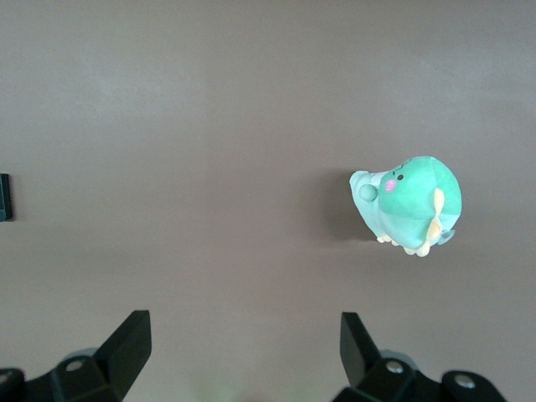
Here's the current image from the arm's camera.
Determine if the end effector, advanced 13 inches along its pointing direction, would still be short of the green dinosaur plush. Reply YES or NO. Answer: NO
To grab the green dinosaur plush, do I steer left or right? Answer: right
